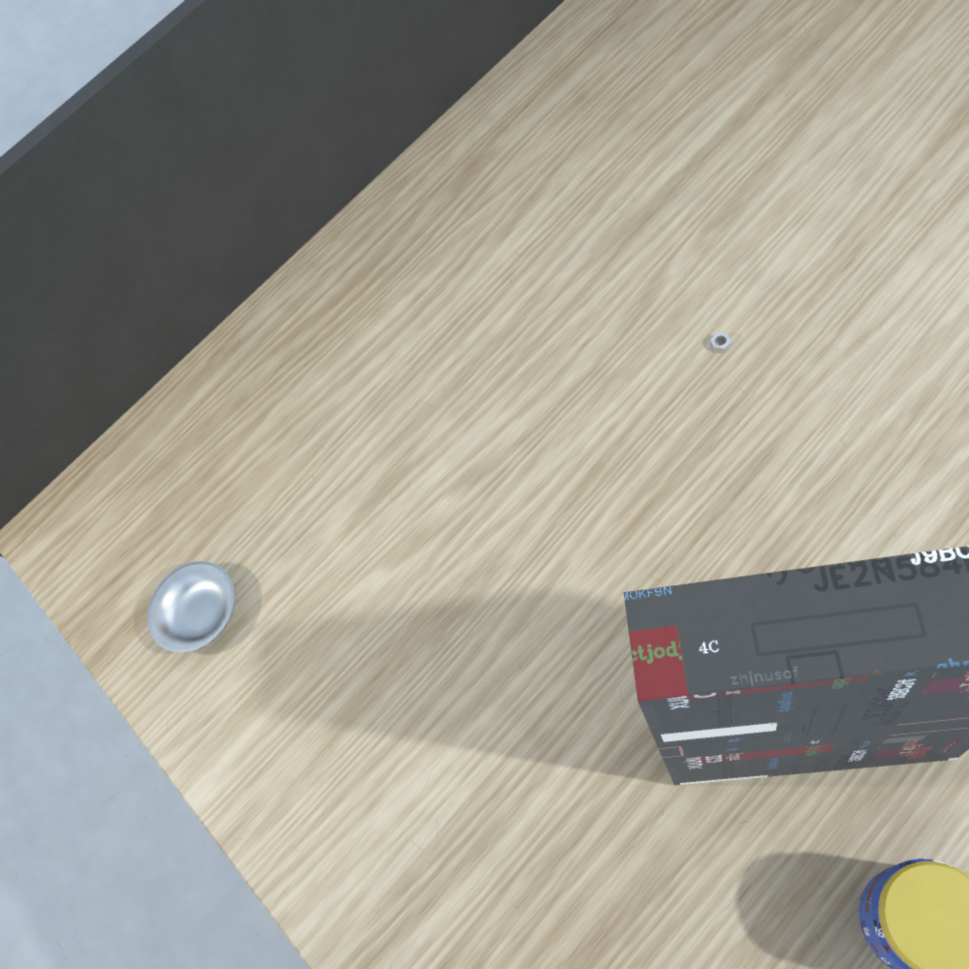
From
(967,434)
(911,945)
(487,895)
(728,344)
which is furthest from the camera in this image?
(728,344)

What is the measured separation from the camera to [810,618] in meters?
0.421

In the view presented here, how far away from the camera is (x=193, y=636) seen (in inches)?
32.23

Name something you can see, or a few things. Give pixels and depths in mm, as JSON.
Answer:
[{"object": "box", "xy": [806, 668], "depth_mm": 412}]

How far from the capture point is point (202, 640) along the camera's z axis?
81.1 centimetres

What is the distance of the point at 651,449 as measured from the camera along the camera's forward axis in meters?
0.791

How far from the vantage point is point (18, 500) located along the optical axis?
3.060 feet

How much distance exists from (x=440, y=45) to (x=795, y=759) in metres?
0.814

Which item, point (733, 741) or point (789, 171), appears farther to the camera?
point (789, 171)

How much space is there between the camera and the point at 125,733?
155.4 cm

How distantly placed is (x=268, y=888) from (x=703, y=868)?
0.336 metres

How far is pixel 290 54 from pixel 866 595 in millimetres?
741

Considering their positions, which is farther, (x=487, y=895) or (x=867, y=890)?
(x=487, y=895)

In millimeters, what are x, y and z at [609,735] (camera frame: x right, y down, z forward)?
(96, 194, 693)

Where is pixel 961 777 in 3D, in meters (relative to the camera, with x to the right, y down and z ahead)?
(0.331, 0.203, 0.622)

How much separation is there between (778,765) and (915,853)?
0.364 ft

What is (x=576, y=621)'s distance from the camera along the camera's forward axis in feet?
2.426

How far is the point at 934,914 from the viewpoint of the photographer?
1.682ft
